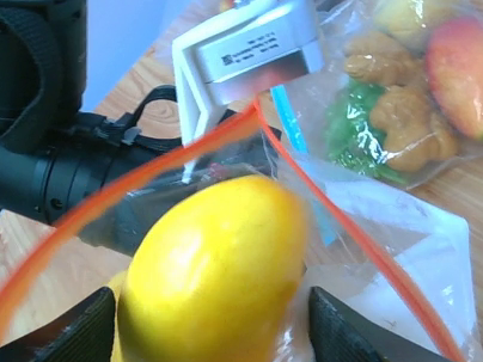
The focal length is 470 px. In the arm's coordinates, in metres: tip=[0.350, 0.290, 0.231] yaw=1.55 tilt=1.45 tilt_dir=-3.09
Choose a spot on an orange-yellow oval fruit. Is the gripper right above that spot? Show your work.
Orange-yellow oval fruit: pixel (208, 268)
Spot straight below the gripper: (211, 304)
Offset right in the image ≈ 0.013 m
Offset up in the image ≈ -0.001 m
Image right, in the arm's axes = (cos(yaw), sin(yaw)) = (cos(1.55), sin(1.55)) = (0.021, 1.000)
Image up, in the arm's axes = (-sin(yaw), cos(yaw)) = (-1.000, 0.021)
Move = offset right × image right + offset up × image up = 0.013 × (0.021, 1.000) + (-0.001) × (-1.000, 0.021) = (0.001, 0.013) m
Target = tip + move = (0.350, 0.290) + (0.001, 0.013) = (0.351, 0.303) m
Length of the move = √(0.001² + 0.013²) = 0.013 m
Lined up (within 0.02 m)? 0.013 < 0.02, so yes
